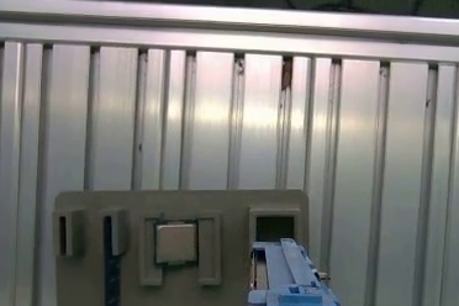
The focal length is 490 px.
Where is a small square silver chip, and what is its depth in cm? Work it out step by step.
Pixel: (175, 243)
Edges: (175, 222), (175, 264)
Apparent size = 264 - 222 = 42 px
Physical size ≈ 3.4 cm
Distance = focal length × physical size / apparent size = 490 × 3.4 / 42 = 39.7 cm
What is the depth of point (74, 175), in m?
0.41
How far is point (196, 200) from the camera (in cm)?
39.7
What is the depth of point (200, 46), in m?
0.40
